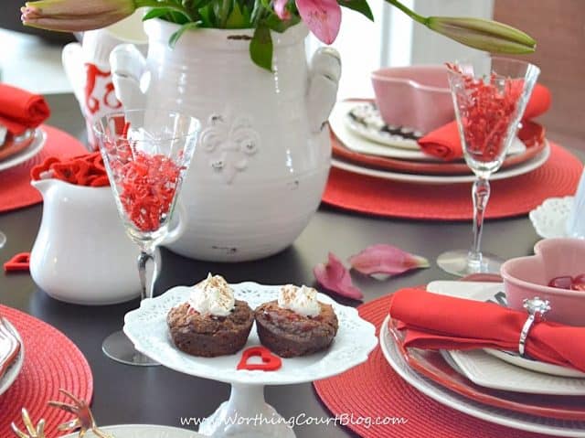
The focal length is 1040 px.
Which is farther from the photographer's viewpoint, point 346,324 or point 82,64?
point 82,64

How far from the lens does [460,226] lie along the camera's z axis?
134 cm

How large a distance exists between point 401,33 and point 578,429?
2.18m

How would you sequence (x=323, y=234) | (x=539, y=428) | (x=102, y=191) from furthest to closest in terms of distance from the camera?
1. (x=323, y=234)
2. (x=102, y=191)
3. (x=539, y=428)

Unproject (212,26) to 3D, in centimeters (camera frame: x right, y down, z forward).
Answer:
(-9, -21, 113)

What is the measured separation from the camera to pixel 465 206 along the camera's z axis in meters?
1.40

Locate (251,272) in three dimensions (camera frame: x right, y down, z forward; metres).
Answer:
(-0.05, 0.06, 1.19)

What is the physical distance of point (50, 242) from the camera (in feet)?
3.57

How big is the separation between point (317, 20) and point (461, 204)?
1.95 feet

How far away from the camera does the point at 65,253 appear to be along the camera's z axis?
108cm

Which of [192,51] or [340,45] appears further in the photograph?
[340,45]

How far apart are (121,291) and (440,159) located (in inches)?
21.4

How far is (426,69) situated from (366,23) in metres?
1.49

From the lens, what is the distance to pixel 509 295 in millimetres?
950

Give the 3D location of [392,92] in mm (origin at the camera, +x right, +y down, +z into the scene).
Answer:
(145, -182, 1499)

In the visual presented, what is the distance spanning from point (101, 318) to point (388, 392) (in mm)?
324

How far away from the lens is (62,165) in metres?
1.11

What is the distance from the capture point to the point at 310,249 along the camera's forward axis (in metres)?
1.25

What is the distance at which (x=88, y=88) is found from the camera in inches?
57.0

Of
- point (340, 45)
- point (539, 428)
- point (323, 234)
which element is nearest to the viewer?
point (539, 428)

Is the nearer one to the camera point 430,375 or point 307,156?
point 430,375

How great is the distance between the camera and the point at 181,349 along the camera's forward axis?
816 millimetres

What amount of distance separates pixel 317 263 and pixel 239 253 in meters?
0.09
